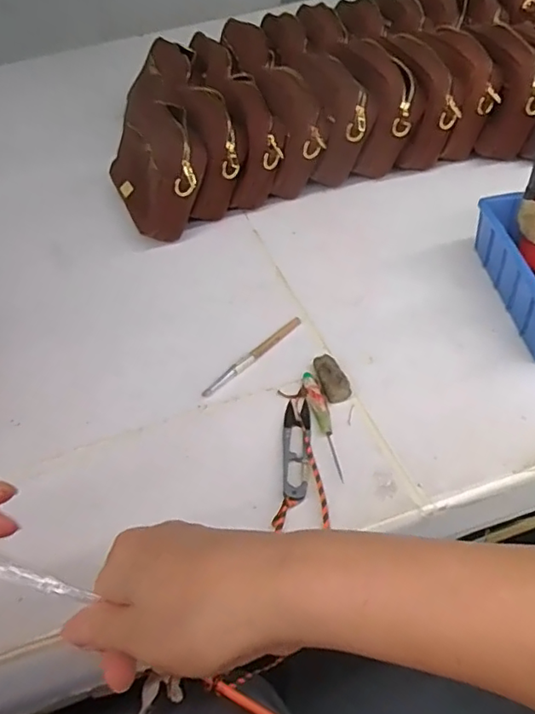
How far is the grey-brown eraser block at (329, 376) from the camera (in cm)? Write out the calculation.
Endpoints: (321, 355), (343, 402)
True size ≈ 4.7 cm
Size in pixels = √((343 - 321)² + (402 - 355)²) = 52 px
Focal length ≈ 560 px
Distance from the camera = focal length × true size / size in pixels = 560 × 4.7 / 52 = 50.6 cm
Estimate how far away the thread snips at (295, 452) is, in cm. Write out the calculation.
Endpoints: (294, 402), (290, 500)
True size ≈ 8.1 cm
Size in pixels = √((294 - 290)² + (500 - 402)²) = 98 px
Distance from the camera = focal length × true size / size in pixels = 560 × 8.1 / 98 = 46.3 cm
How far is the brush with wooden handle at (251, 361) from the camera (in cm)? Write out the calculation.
Endpoints: (201, 395), (300, 320)
True size ≈ 12.0 cm
Size in pixels = √((300 - 201)² + (395 - 320)²) = 124 px
Distance from the camera = focal length × true size / size in pixels = 560 × 12.0 / 124 = 54.2 cm
